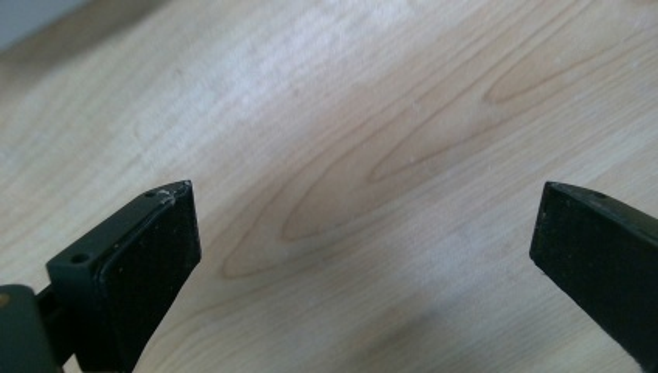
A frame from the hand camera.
Please tell me the depth of the surface at (x=652, y=204) as seen from the camera.
[A] 26 inches
[B] 9 inches
[C] 5 inches
[D] 15 inches
=> [C]
how far away is the surface at (x=512, y=95) from the camera in this shot
[A] 1 inch
[B] 2 inches
[C] 5 inches
=> [C]
Distance of the surface at (x=180, y=319) from camera < 3 inches?
[A] No
[B] Yes
=> [A]
Could you estimate how far the surface at (x=28, y=45) is from the camera?
[A] 3 inches
[B] 5 inches
[C] 2 inches
[D] 8 inches
=> [B]
the depth at the surface at (x=436, y=146)?
[A] 7 inches
[B] 5 inches
=> [B]
